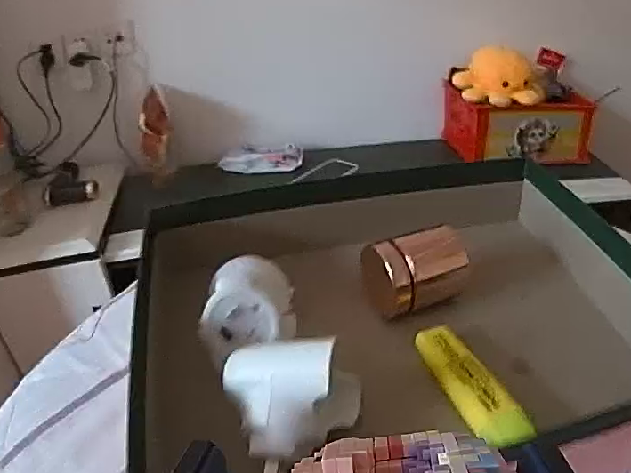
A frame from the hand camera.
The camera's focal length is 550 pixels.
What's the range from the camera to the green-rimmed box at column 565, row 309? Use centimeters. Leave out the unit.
33.5
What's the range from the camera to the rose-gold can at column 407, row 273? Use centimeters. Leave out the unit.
30.4
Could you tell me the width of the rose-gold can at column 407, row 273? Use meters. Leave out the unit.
0.043
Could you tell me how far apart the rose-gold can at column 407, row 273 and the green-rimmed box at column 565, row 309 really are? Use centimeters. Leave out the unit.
11.1
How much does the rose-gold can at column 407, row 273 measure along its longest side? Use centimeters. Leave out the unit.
6.3
